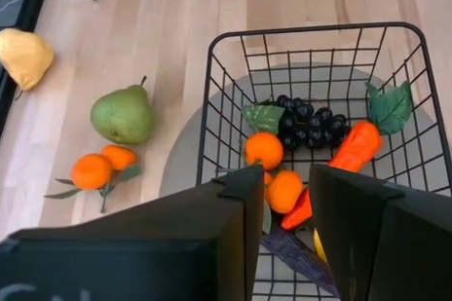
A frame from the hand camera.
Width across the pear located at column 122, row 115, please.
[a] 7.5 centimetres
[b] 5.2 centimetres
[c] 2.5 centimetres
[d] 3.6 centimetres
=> a
